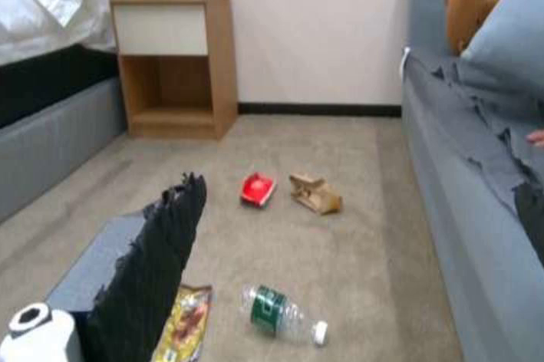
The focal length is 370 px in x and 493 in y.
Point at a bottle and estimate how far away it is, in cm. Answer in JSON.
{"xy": [270, 310], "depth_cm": 72.3}
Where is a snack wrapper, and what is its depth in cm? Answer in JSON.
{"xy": [178, 352], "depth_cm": 70.8}
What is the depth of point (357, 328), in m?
0.773
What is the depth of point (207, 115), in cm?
162.8
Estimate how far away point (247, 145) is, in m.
1.559
